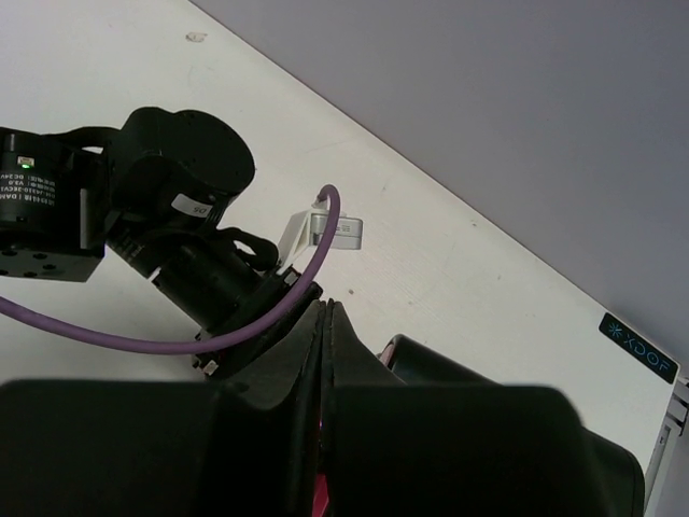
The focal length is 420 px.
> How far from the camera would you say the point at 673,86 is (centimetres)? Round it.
36
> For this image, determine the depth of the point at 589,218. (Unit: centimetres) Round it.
49
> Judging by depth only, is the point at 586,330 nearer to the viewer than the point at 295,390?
Nope.
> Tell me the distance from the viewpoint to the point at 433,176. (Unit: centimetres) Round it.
60
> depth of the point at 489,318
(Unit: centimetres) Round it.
52
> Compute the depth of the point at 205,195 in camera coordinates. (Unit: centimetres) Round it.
24
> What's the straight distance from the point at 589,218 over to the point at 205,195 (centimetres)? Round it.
44
